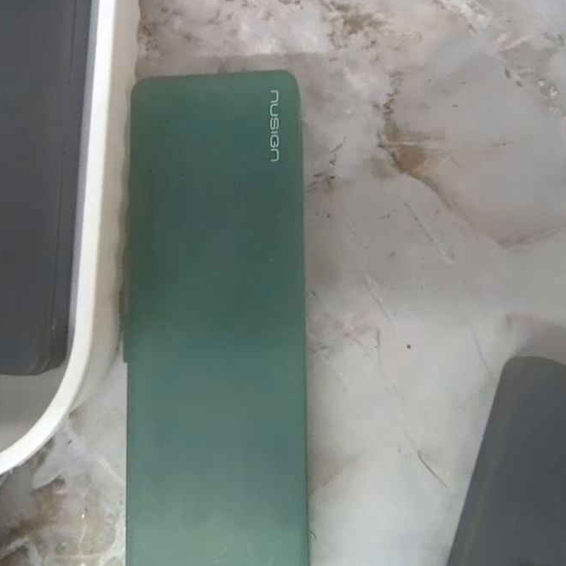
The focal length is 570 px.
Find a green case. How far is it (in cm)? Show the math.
Position in the image: (218, 534)
Opposite edges: (124, 350), (304, 349)
Apparent span = sqrt((304 - 124)^2 + (350 - 349)^2) = 180 px
True span: about 6.9 cm
Depth = focal length * true span / apparent span = 570 * 6.9 / 180 = 21.9 cm
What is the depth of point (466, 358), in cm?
23.5
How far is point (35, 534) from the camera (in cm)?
24.6
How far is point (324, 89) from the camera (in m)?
0.251
